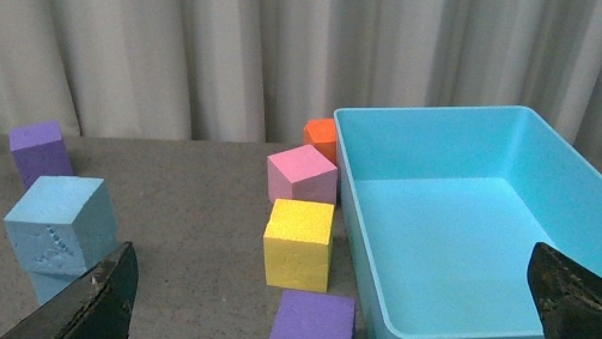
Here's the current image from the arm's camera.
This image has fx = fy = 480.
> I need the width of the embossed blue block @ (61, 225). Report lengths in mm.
96 millimetres
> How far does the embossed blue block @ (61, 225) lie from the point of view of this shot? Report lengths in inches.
14.6 inches
